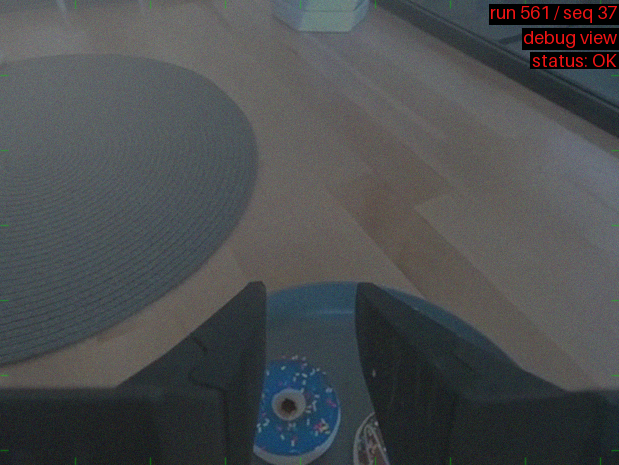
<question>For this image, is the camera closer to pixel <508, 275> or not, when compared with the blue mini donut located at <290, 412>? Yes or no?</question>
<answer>no</answer>
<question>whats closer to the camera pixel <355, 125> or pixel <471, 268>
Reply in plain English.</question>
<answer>Should be pixel <471, 268>.</answer>
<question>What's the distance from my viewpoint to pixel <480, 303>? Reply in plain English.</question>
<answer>Its depth is about 26.8 cm.</answer>
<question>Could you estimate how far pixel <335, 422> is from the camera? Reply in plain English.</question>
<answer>Maybe 19.2 cm.</answer>
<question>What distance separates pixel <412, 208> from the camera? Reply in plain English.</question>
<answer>32.4 cm.</answer>
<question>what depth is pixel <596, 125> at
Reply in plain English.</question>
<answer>It's 42.8 cm away.</answer>
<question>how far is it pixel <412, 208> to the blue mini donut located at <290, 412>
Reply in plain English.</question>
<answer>Approximately 18.7 cm.</answer>
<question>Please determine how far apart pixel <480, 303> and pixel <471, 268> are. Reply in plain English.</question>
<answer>Around 2.7 cm.</answer>
